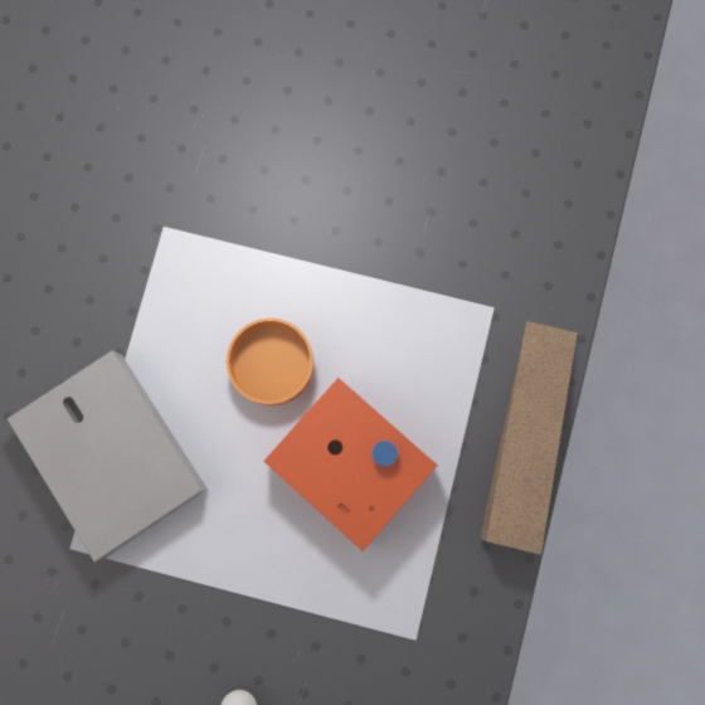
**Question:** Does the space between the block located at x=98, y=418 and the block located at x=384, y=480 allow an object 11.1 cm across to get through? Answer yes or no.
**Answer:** No

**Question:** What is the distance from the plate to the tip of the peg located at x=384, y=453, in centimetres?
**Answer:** 1.2 cm

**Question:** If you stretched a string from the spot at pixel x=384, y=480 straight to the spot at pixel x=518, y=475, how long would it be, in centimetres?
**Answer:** 11.9 cm

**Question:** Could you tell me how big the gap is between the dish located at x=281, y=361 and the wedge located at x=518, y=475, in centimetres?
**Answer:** 18.2 cm

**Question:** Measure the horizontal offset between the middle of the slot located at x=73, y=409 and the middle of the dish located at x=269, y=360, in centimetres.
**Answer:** 17.9 cm

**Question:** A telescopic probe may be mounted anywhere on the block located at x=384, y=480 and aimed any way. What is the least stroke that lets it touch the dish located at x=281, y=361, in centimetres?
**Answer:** 1.9 cm

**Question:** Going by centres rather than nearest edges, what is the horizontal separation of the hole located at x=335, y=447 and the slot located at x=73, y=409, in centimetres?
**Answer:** 23.6 cm

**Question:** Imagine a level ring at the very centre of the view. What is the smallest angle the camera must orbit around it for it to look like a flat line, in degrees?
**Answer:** 82 deg

